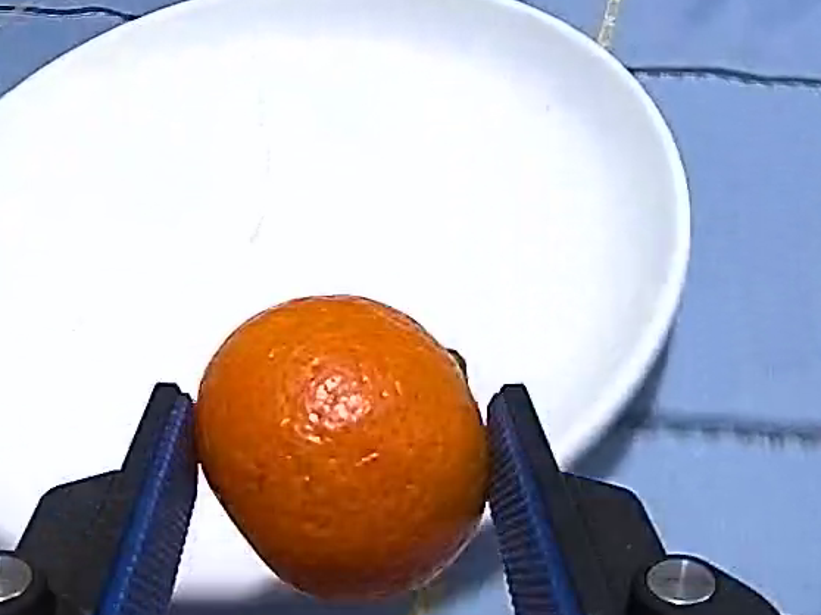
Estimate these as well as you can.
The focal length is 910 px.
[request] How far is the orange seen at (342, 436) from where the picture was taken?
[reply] 4.3 inches
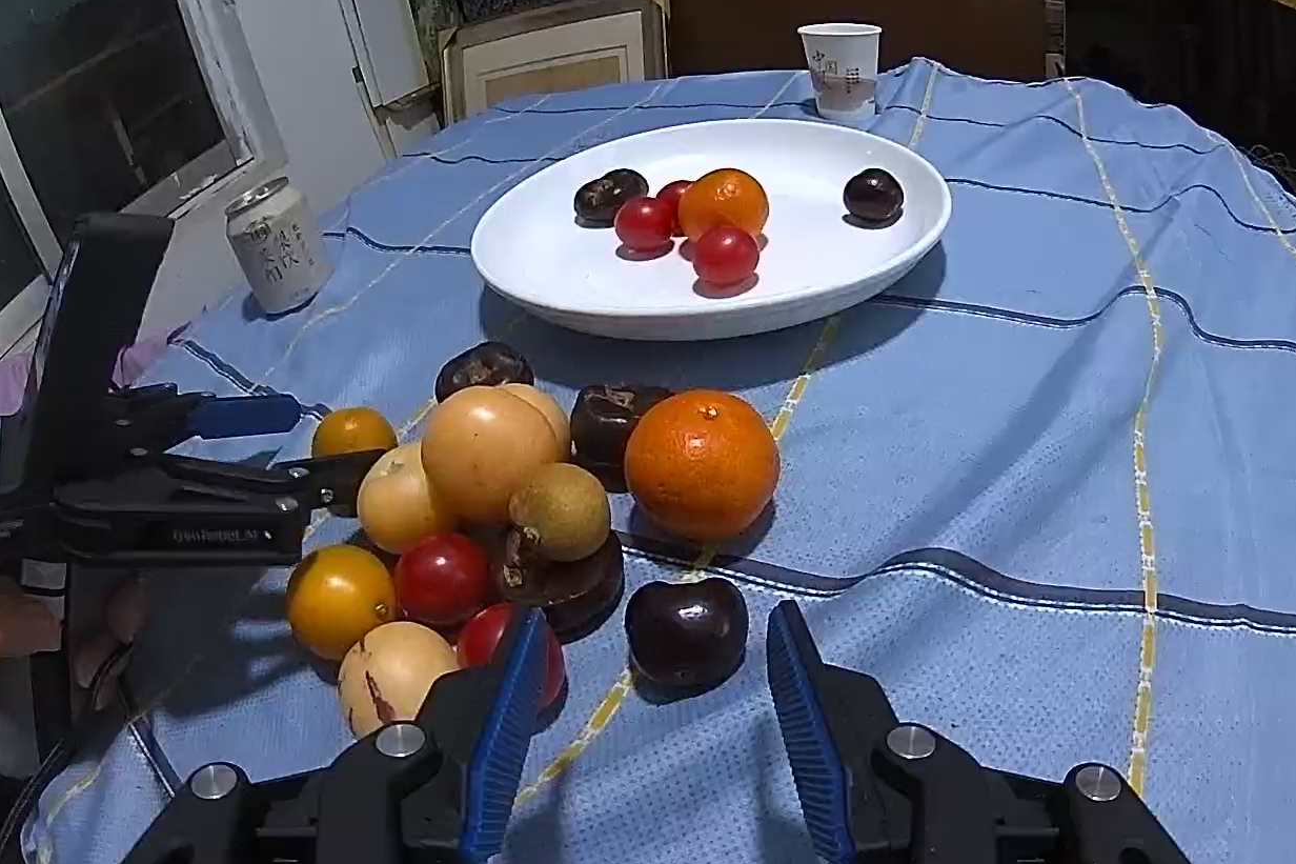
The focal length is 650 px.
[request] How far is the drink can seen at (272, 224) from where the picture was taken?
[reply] 14.4 inches
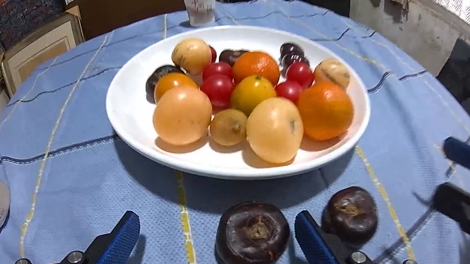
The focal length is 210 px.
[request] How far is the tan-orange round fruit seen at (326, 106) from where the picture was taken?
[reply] 5.0 inches
